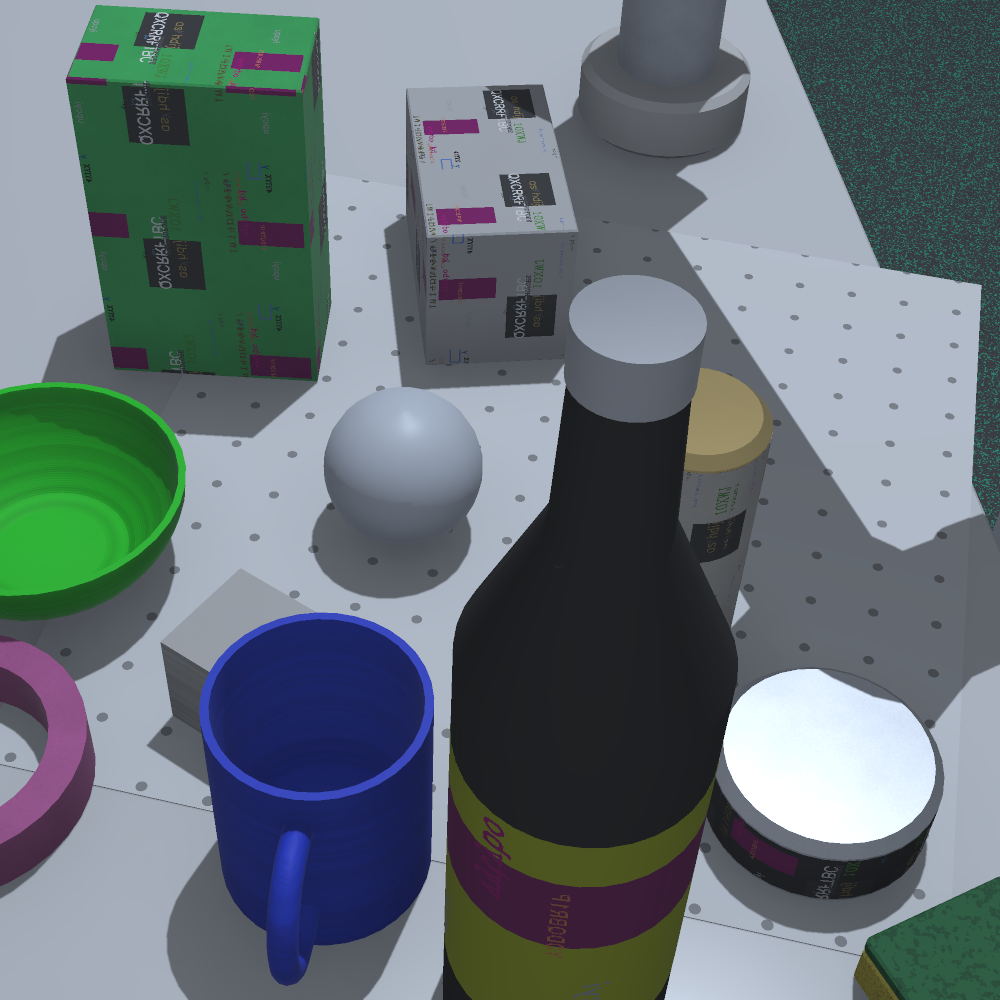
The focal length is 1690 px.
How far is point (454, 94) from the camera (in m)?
0.827
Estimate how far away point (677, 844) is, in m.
0.465
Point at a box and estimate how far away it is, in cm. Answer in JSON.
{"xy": [488, 224], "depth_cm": 75.5}
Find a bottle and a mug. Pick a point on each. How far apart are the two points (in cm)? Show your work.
Bottle: at (590, 686), depth ≈ 41.3 cm
Mug: at (316, 738), depth ≈ 62.5 cm
Offset across the image ≈ 10.0 cm
Depth offset = 62.5 − 41.3 = 21.2 cm
Distance = √(offset across the image² + depth offset²) = √(10.0² + 21.2²) = 23.4 cm
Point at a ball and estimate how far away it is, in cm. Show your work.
Location: (403, 466)
Opposite edges: (324, 466), (482, 466)
Size in pixels = 482 − 324 = 158 px
True size ≈ 6.5 cm
Distance = focal length × true size / size in pixels = 1690 × 6.5 / 158 = 69.5 cm
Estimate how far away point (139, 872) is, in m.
0.608
